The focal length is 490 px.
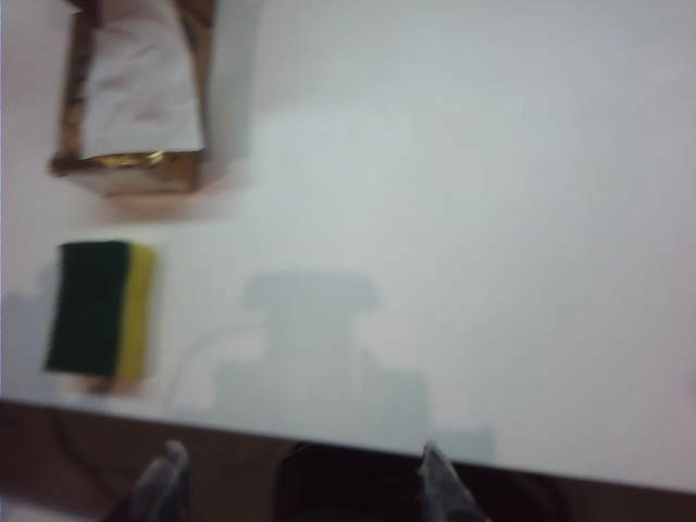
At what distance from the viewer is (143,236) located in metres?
0.399

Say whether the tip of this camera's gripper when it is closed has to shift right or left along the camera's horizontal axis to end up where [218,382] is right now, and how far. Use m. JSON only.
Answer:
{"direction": "left", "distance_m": 0.087}

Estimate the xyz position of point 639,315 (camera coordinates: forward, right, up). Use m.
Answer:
(0.256, 0.147, -0.029)

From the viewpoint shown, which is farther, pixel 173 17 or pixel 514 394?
pixel 173 17

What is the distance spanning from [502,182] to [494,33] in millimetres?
100

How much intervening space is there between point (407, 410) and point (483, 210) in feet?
0.420

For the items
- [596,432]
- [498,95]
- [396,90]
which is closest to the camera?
[596,432]

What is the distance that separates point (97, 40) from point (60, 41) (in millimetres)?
166

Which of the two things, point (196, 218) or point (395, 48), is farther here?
point (196, 218)

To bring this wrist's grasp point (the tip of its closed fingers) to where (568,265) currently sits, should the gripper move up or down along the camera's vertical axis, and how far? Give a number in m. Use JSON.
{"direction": "up", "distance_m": 0.034}

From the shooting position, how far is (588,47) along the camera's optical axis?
0.292m

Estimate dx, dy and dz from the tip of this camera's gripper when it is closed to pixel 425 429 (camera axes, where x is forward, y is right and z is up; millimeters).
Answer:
(192, 50, -61)

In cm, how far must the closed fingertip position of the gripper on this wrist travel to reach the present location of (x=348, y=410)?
22.0

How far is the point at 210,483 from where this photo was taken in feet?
4.198

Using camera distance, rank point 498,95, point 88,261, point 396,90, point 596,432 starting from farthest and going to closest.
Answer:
point 88,261, point 396,90, point 498,95, point 596,432

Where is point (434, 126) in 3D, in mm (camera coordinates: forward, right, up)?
(320, 52, 86)

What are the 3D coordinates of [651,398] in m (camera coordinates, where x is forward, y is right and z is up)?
(0.248, 0.148, -0.069)

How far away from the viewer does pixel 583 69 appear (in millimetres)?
291

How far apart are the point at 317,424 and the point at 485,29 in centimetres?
27.4

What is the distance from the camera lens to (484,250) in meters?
0.293

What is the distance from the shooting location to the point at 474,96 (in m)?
0.313

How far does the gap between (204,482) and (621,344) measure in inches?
50.04

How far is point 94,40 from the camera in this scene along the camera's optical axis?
0.361 meters

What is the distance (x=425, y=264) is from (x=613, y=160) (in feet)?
0.391

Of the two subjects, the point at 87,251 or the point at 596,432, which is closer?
the point at 596,432

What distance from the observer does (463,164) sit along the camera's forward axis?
308 mm

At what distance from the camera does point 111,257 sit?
36.9 centimetres
